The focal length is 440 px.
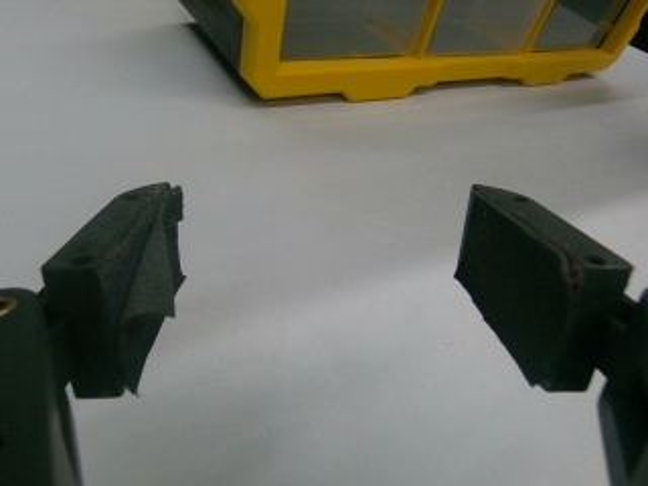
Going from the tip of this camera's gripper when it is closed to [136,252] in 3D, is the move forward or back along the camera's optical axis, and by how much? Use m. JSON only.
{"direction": "back", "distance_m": 0.025}

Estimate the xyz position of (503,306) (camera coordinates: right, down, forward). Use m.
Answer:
(0.039, 0.014, 0.097)

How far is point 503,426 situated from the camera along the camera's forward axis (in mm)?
152

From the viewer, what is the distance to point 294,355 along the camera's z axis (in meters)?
0.15

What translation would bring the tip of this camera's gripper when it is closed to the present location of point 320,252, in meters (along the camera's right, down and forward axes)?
(0.000, 0.009, 0.086)

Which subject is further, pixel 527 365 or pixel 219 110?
pixel 219 110

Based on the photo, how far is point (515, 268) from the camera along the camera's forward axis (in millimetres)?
92

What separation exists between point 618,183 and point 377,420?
25.8 centimetres

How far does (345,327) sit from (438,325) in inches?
1.53

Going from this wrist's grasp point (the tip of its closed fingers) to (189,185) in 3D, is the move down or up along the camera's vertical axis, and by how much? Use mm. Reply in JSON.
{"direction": "up", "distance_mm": 23}

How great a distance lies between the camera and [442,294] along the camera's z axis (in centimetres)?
19.1

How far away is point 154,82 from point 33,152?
98mm

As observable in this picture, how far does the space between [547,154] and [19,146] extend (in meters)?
0.32

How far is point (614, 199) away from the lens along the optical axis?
0.28m

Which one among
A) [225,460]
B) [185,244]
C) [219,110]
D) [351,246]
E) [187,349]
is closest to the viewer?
[225,460]

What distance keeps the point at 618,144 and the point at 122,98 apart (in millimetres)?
358

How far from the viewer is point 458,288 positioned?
195mm

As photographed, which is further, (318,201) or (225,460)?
(318,201)

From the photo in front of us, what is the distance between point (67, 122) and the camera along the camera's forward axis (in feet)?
0.73

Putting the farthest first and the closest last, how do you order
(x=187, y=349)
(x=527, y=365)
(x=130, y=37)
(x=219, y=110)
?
(x=130, y=37) > (x=219, y=110) > (x=187, y=349) > (x=527, y=365)

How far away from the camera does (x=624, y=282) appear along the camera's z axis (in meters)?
0.08

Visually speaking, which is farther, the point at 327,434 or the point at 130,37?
the point at 130,37

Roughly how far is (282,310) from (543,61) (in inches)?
13.83

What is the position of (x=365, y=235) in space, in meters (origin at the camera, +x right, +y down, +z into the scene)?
(0.019, -0.003, 0.207)

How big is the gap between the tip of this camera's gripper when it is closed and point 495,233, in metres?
0.04

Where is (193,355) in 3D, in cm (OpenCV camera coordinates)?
(-4.4, 3.8, 14.5)

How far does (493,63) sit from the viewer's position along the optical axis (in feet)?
1.18
